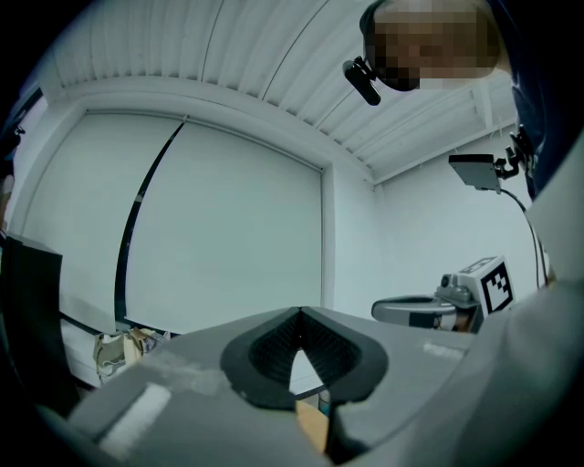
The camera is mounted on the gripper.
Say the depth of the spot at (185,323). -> About 74.3 cm
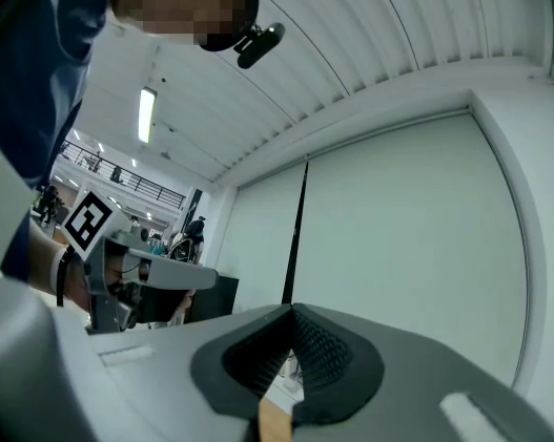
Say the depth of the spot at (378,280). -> About 85.6 cm
